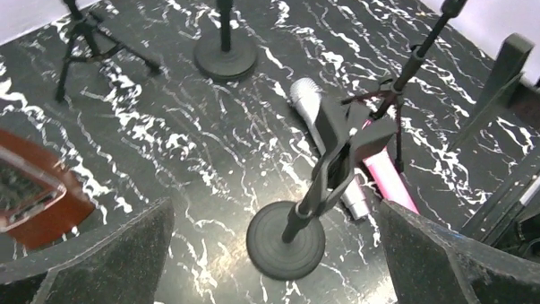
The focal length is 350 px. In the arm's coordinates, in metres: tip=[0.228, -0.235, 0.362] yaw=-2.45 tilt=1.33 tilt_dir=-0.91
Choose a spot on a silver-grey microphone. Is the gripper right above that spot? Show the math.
Silver-grey microphone: at (305, 91)
Going straight down, the gripper lands at: (245, 294)
Error right in the picture ≈ 0.078 m
Error up in the picture ≈ 0.292 m
Picture right, in the arm's axes = (cos(yaw), sin(yaw)) = (cos(-2.45), sin(-2.45)) = (-0.770, -0.638)
Picture up, in the arm's axes = (-sin(yaw), cos(yaw)) = (0.638, -0.770)
Move = error right · picture right + error up · picture up = 0.078 · (-0.770, -0.638) + 0.292 · (0.638, -0.770) = (0.126, -0.275) m
Target = tip + move = (0.228, -0.235) + (0.126, -0.275) = (0.354, -0.510) m
Length of the move = √(0.126² + (-0.275)²) = 0.302 m
Lined up (within 0.02 m)? 0.302 ≥ 0.02, so no
